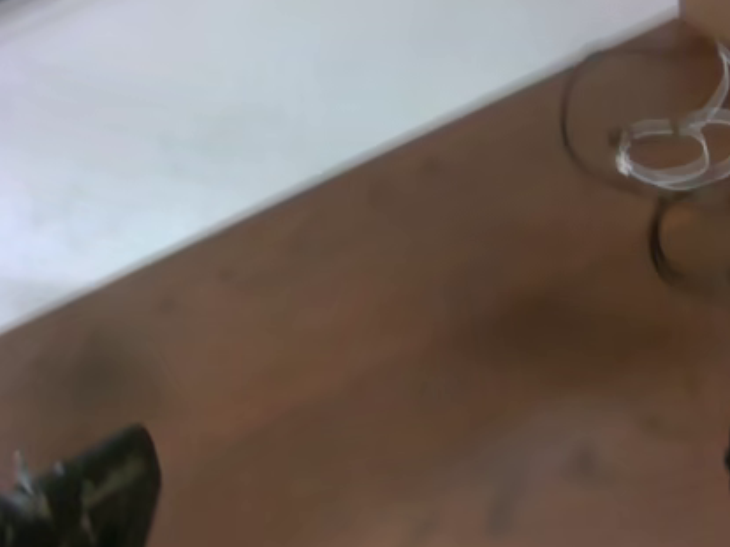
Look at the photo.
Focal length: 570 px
camera range to the spot at pixel <621, 266>: 61.3 cm
distance from camera to the spot at pixel <299, 414>: 65.9 cm
the spot at pixel <347, 417> camera range: 63.5 cm
farther object (the spot at pixel <581, 382> | the spot at pixel <252, 215>): the spot at pixel <252, 215>
sensor-to-spot at pixel <379, 340> distance: 67.8 cm
the spot at pixel <32, 122> distance to camera: 73.2 cm
distance the spot at pixel <379, 340> to the spot at pixel <581, 382>: 23.6 cm
